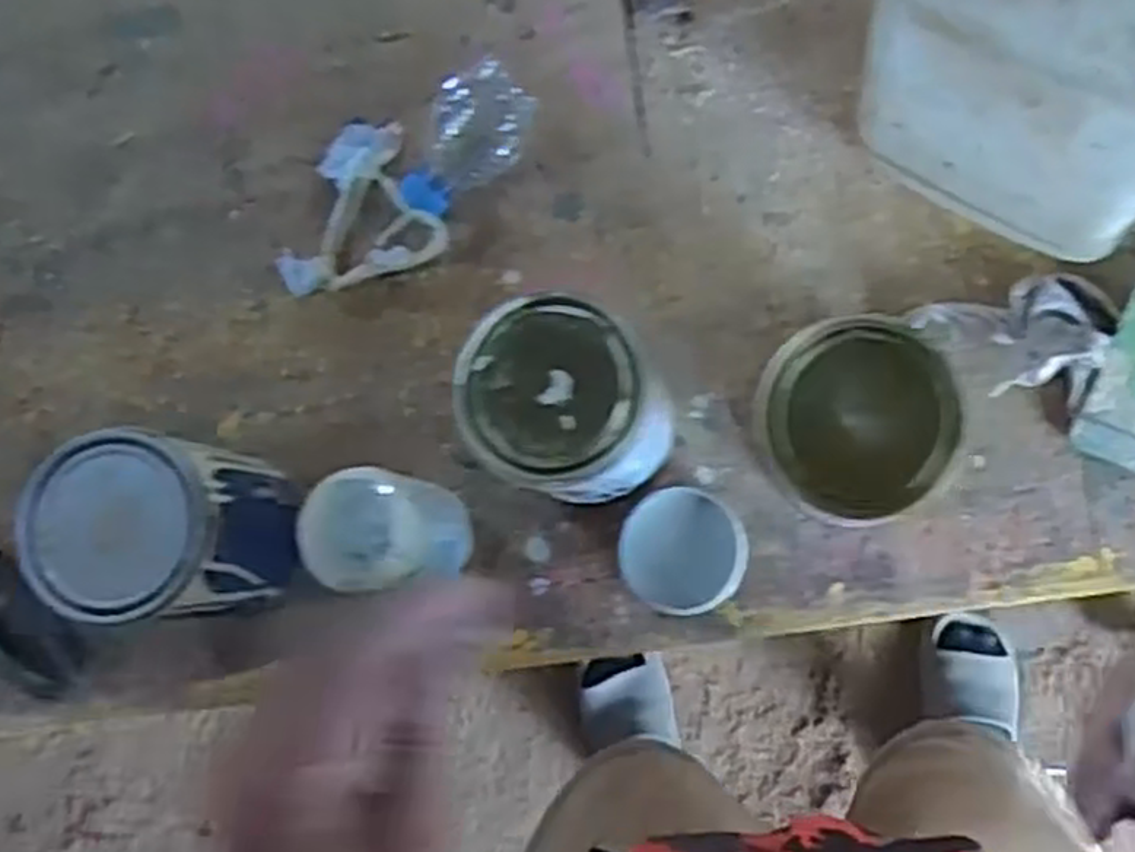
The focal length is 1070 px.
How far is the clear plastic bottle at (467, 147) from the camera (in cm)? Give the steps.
Edges: (503, 65), (439, 218)
Actual size ≈ 11.1 cm
Size in pixels = √((503 - 439)² + (218 - 65)²) = 166 px
Depth = focal length · actual size / size in pixels = 1070 · 11.1 / 166 = 71.5 cm
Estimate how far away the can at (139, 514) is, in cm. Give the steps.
Edges: (13, 525), (296, 525)
Actual size ≈ 17.2 cm
Size in pixels = 296 - 13 = 283 px
Depth = focal length · actual size / size in pixels = 1070 · 17.2 / 283 = 65.0 cm
